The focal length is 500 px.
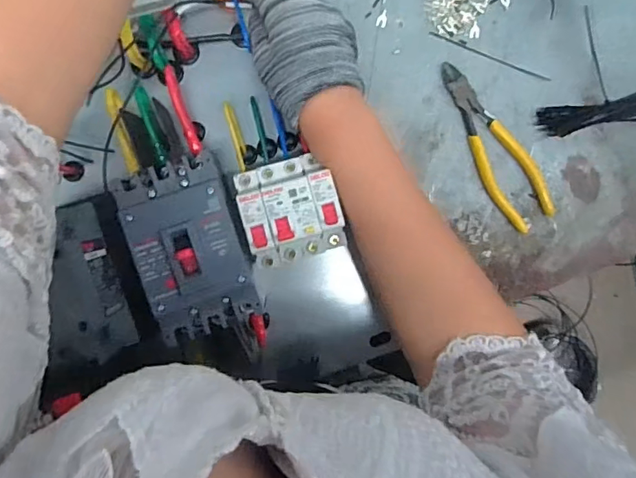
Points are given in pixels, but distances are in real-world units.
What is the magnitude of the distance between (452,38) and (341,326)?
28.4 cm

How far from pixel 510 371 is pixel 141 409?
219 mm

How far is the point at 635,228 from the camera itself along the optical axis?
0.467 metres

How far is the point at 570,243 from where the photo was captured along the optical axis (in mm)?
465

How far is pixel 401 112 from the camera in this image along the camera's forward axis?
447 millimetres

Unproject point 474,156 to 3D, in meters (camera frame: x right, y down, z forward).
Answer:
(0.145, -0.077, 0.451)

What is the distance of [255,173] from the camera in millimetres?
382

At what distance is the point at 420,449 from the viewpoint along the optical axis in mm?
230

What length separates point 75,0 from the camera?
0.245 meters

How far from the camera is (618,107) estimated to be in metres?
0.448

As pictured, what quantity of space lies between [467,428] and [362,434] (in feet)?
0.311

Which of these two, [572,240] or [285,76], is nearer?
[285,76]

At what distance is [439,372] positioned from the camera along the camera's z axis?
0.348 m

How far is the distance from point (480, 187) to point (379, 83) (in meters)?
0.134

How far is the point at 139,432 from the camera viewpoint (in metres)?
0.199

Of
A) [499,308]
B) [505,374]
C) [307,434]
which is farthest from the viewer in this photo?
[499,308]

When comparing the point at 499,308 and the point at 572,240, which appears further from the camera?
the point at 572,240

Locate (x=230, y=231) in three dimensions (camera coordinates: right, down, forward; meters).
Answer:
(-0.063, -0.007, 0.367)

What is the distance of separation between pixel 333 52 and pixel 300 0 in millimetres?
43

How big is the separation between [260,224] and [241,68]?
0.497 ft

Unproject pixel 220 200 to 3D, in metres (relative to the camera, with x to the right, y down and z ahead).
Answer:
(-0.070, -0.029, 0.364)

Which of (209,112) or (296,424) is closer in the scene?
(296,424)

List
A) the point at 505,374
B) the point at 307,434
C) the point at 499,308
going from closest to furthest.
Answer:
the point at 307,434 → the point at 505,374 → the point at 499,308
